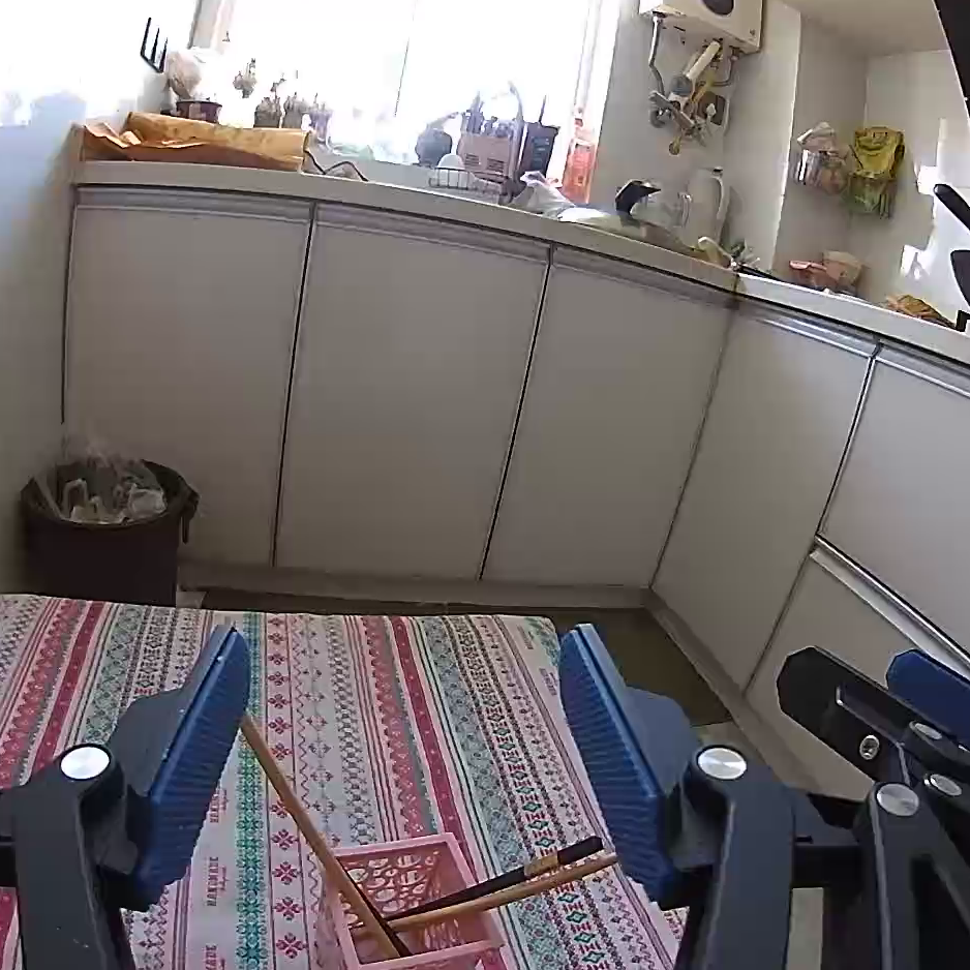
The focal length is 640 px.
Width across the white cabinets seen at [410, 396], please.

I'd estimate 39.2 centimetres.

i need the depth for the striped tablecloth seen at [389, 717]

Depth: 52.8 centimetres.

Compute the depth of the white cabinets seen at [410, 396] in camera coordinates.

Close to 107.1 centimetres.

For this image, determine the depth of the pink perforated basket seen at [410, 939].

Approximately 28.8 centimetres.

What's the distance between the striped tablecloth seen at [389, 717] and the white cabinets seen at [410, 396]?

Estimated: 64.5 centimetres.

